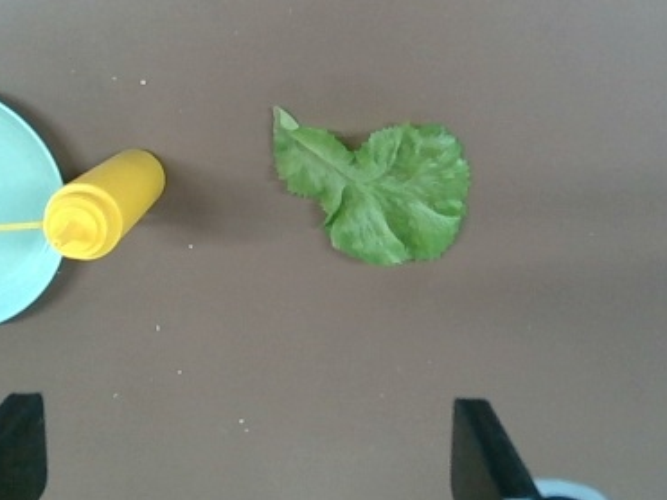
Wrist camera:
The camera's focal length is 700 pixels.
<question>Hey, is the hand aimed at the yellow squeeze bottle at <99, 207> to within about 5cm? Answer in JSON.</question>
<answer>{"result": false}</answer>
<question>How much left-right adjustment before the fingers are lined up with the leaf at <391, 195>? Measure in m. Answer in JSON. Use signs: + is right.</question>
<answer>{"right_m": 0.08}</answer>
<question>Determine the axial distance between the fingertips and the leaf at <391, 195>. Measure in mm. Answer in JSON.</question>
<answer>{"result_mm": 380}</answer>
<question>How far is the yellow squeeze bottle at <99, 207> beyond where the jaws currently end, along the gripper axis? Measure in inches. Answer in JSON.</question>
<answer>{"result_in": 10}</answer>
